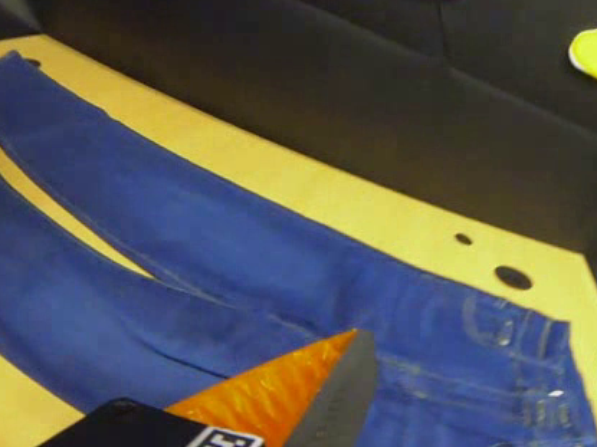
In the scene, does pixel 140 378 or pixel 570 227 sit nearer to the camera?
pixel 140 378

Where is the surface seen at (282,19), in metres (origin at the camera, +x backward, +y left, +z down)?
(-0.517, 0.036, -0.274)

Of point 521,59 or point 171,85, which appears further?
point 171,85

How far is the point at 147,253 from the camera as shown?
0.422m

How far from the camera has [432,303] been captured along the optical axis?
0.463 meters

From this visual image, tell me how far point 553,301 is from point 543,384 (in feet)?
0.553

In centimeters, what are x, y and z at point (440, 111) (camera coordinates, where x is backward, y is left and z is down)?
(-52.9, -17.2, -15.6)

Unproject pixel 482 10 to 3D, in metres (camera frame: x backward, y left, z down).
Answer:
(-0.437, -0.194, -0.274)

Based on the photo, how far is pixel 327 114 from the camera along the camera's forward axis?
0.580m

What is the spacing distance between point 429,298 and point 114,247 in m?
0.322

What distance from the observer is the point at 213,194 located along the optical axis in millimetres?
521

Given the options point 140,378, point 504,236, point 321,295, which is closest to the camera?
point 140,378

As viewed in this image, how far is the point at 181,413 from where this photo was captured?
0.108m

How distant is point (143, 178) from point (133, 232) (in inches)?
3.69

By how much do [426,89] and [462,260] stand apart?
0.244 m

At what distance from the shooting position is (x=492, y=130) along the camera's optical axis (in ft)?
1.715

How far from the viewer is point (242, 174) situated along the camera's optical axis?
0.573 metres

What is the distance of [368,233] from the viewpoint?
54.7 cm

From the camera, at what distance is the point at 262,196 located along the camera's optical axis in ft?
1.807

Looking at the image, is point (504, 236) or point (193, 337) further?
point (504, 236)

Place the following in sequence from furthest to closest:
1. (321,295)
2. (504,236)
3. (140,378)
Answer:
(504,236)
(321,295)
(140,378)

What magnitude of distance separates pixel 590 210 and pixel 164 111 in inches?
24.82

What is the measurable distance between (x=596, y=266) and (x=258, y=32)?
2.082ft
